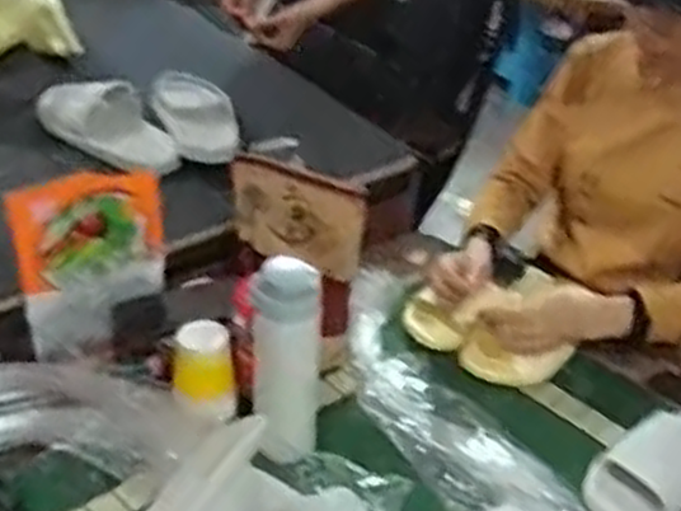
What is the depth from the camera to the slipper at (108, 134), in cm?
134.5
